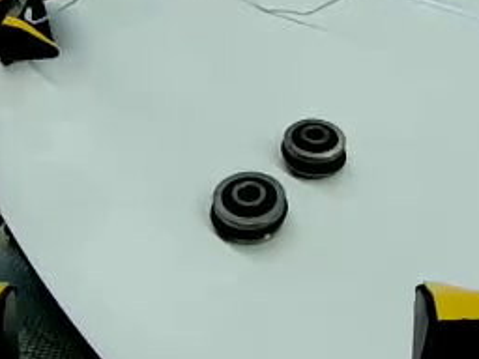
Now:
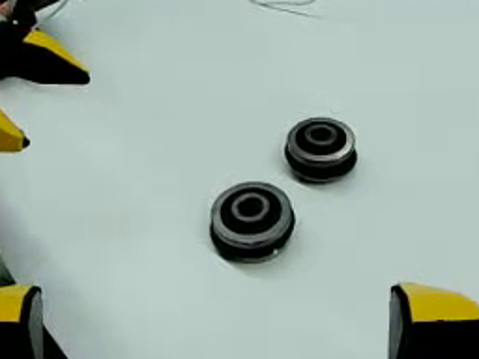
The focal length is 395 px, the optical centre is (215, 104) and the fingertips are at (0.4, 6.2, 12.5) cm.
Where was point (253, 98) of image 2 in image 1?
[253, 97]
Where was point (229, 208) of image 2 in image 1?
[229, 193]
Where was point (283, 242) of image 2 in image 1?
[276, 227]
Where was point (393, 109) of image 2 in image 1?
[384, 116]
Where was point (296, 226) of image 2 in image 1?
[289, 215]
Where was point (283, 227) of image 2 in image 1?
[277, 213]
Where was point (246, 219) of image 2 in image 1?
[244, 204]
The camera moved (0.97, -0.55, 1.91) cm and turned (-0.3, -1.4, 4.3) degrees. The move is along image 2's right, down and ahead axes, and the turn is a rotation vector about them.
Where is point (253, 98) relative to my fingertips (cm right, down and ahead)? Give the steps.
In image 1: (253, 97)
Lens distortion: small
Without the rotation = (253, 97) rotated by (0.3, 1.4, -4.3) degrees = (262, 92)
Parallax in x = 262 - 253 = 9 px, too small to triangulate
Depth ≈ 31.0 cm
Right of the camera = (x - centre x) * depth / focal length = (253 - 215) * 31.0 / 395 = 3.0 cm
Down from the camera = (y - centre y) * depth / focal length = (98 - 104) * 31.0 / 395 = -0.5 cm
From the fingertips = (right, down, depth) - fingertips = (3.0, -0.5, 31.0) - (0.4, 6.2, 12.5) = (2.6, -6.7, 18.5) cm
Between the fingers? no
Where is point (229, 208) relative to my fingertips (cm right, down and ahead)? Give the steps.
In image 1: (229, 193)
Lens distortion: small
Without the rotation = (229, 193) rotated by (0.3, 1.4, -4.3) degrees = (245, 189)
Parallax in y = 189 - 208 = -19 px
Pixels from centre = 189 - 104 = 85 px
Depth = (focal length * move down - pixels from centre * move ahead) / parallax = (395 * (-0.55) - 85 * 1.91) / (-19) = (-217.25 - 162.35) / (-19) = -379.6 / (-19) = 20.0 cm
Right of the camera ≈ 0.7 cm
Down from the camera ≈ 5.4 cm
From the fingertips = (right, down, depth) - fingertips = (0.7, 5.4, 20.0) - (0.4, 6.2, 12.5) = (0.3, -0.8, 7.5) cm
Between the fingers? no
